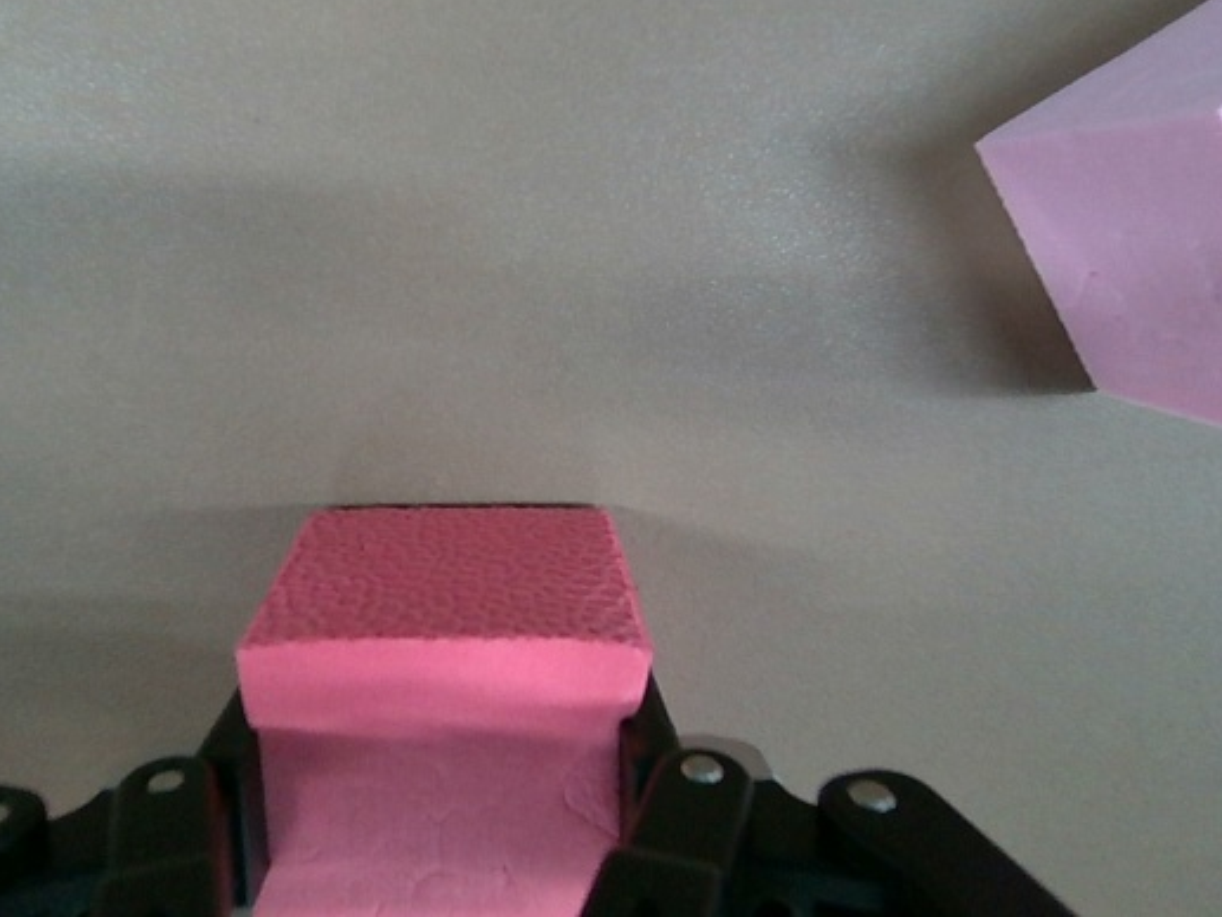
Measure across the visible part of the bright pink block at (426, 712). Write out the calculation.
Real size ≈ 5.3 cm
Endpoints: (247, 712), (627, 712)
Apparent size = 627 - 247 = 380 px
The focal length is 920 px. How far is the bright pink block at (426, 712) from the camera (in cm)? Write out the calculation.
Distance = focal length × real size / apparent size = 920 × 5.3 / 380 = 12.8 cm
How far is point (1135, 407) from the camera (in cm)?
18.9
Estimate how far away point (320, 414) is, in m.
0.18
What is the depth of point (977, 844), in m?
0.10
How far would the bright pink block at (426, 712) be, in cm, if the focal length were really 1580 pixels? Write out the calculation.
Distance = focal length × real size / apparent size = 1580 × 5.3 / 380 = 22.0 cm
